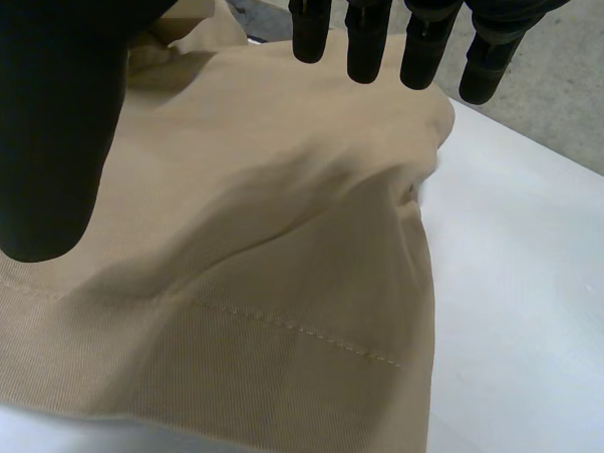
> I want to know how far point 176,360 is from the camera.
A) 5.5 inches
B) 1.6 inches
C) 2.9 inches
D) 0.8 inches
A
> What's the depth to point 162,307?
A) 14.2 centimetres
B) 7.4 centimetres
A
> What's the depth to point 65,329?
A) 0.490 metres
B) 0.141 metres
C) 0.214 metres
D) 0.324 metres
B
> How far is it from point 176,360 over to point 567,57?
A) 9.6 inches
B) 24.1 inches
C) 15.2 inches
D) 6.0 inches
B
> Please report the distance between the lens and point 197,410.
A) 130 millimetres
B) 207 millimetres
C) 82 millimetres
A
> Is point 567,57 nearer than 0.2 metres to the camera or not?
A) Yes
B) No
B
